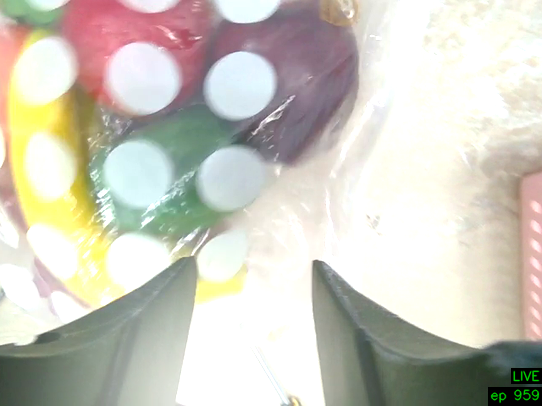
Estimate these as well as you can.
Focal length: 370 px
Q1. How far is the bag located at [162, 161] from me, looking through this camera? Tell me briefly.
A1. Depth: 6.3 inches.

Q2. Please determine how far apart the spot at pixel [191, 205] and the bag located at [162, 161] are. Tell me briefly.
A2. roughly 1.0 inches

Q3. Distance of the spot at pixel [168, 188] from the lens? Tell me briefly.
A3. Roughly 6.5 inches from the viewpoint.

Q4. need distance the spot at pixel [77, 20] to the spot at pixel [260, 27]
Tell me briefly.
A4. Best guess: 3.0 inches.

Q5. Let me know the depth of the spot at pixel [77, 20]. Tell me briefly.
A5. 5.9 inches.

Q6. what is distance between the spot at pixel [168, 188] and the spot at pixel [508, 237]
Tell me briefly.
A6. It comes to 9.8 inches.

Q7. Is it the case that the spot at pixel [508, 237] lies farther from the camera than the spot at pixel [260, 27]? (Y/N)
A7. Y

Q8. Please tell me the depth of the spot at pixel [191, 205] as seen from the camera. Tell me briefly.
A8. I'd say 6.7 inches.

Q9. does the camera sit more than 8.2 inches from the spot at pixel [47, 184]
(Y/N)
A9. N

